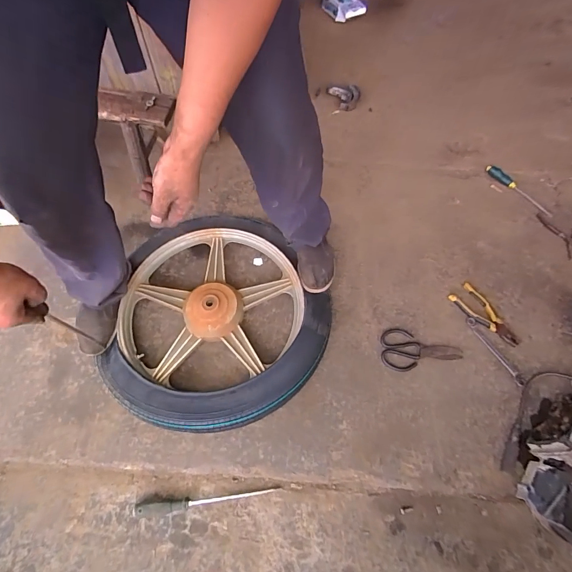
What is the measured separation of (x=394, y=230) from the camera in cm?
105.5

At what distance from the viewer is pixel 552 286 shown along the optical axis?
97.3 cm

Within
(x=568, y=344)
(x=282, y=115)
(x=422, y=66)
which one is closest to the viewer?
(x=282, y=115)

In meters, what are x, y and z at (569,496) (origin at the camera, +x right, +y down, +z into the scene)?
(0.607, 0.449, 0.740)

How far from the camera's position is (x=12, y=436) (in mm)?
796

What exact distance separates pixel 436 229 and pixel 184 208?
2.733 ft

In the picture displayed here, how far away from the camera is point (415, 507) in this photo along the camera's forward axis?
75.8 cm

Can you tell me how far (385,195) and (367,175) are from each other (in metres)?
0.10

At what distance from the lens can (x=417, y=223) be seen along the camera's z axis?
1.07 meters

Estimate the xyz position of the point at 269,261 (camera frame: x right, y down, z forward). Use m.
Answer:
(-0.048, -0.072, 0.963)

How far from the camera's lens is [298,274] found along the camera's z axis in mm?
891

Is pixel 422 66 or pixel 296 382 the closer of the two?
pixel 296 382

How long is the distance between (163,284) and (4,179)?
21.47 inches

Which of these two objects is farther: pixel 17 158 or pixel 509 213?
pixel 509 213

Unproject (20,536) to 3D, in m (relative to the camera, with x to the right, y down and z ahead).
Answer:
(-0.564, 0.531, 0.727)

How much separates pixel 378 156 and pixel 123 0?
0.96m

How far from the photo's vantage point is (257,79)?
1.673 ft

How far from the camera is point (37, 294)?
463 mm

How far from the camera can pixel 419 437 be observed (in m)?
0.80

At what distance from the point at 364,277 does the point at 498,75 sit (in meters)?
1.33

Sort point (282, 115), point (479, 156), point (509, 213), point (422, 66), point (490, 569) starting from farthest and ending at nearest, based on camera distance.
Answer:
point (422, 66), point (479, 156), point (509, 213), point (490, 569), point (282, 115)

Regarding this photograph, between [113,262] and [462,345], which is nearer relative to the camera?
[113,262]

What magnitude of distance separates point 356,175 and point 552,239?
2.064ft
